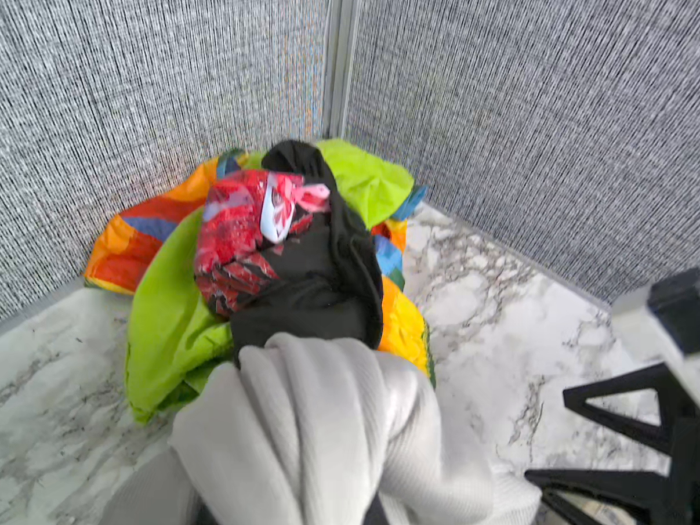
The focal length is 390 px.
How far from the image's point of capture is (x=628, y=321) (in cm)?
22.6

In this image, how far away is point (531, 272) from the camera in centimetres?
60.4

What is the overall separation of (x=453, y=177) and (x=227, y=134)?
391 mm

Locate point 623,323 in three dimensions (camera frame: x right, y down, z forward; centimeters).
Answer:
(14.9, 3.1, 22.8)

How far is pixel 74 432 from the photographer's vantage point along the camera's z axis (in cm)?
36.9

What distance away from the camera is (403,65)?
637mm

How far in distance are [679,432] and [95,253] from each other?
1.843ft

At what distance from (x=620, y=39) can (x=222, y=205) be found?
49.5cm

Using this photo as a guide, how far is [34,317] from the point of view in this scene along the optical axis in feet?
1.425

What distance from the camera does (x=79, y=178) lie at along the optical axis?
449 mm

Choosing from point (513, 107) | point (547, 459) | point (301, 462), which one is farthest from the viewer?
point (513, 107)

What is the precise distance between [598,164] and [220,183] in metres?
0.506

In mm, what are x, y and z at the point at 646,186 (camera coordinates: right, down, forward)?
(387, -96, 539)

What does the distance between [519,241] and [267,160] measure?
18.07 inches

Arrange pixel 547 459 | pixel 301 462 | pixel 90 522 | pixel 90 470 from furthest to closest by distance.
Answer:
pixel 547 459 > pixel 90 470 > pixel 90 522 > pixel 301 462

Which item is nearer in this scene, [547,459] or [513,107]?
[547,459]

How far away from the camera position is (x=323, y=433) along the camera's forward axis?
0.079 meters

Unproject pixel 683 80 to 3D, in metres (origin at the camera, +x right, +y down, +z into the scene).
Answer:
(0.377, -0.196, 0.464)

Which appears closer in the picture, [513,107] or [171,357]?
[171,357]

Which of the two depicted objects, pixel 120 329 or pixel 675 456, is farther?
pixel 120 329

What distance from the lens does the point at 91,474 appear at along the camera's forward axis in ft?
1.147

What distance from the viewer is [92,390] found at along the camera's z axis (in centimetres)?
39.5

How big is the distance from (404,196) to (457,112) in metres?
0.201
